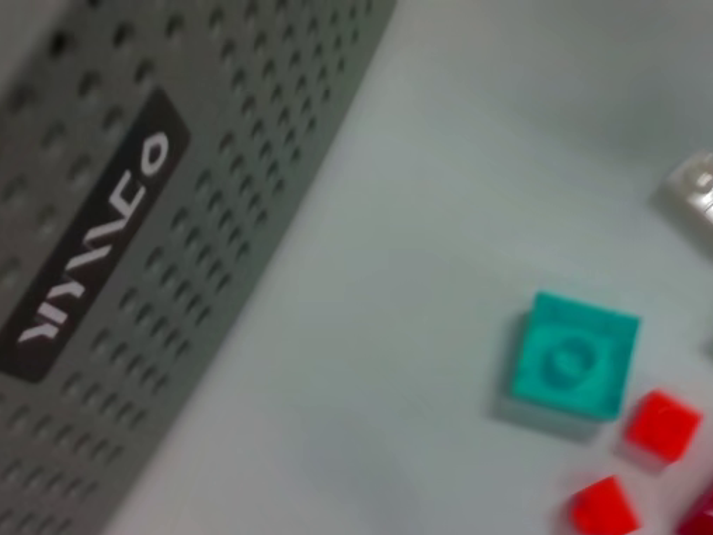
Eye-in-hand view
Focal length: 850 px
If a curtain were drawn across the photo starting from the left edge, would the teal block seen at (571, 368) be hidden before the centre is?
no

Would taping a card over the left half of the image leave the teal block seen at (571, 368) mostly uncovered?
yes

